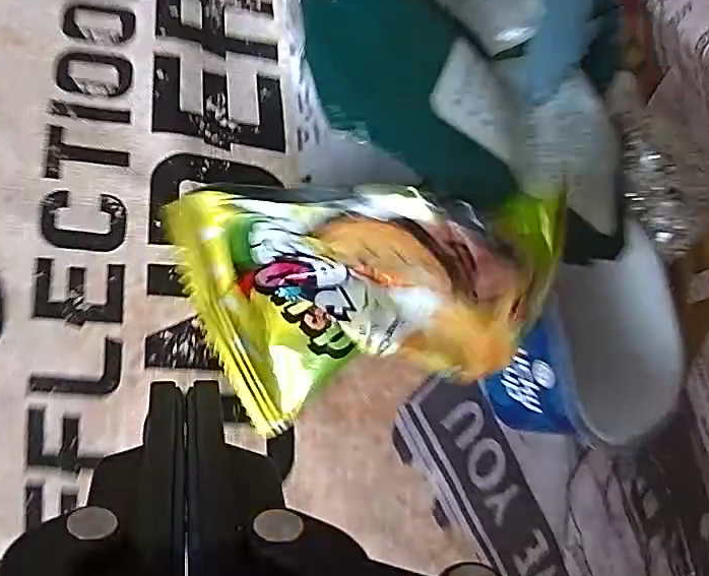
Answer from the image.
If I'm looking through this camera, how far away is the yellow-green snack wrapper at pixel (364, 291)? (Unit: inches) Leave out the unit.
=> 5.1
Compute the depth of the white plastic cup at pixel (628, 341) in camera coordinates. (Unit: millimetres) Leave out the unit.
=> 193
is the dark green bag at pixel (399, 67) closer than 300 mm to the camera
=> Yes.
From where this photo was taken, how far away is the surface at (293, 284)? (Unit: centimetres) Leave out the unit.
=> 13.2
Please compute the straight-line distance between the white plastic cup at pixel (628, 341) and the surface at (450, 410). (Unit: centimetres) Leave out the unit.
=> 6.4
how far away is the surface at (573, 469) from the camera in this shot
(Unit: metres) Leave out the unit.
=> 0.220
